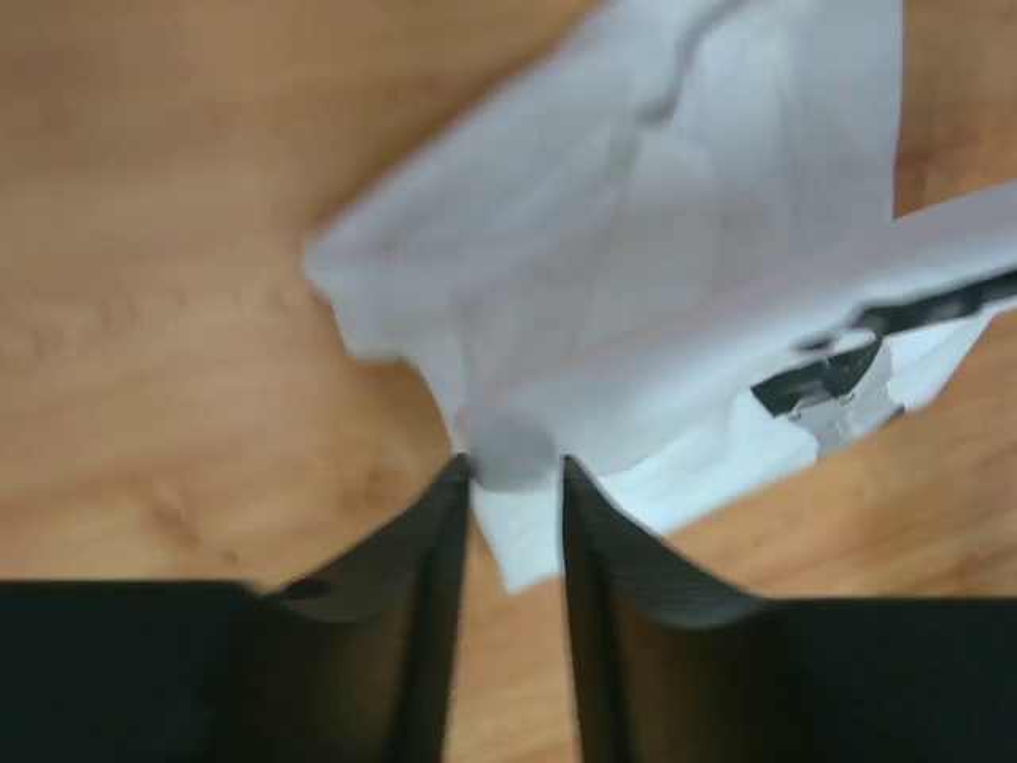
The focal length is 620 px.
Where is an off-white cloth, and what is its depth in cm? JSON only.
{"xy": [615, 247], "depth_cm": 28.7}
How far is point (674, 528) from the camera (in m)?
0.362
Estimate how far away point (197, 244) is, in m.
0.240
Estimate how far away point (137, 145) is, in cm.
22.3
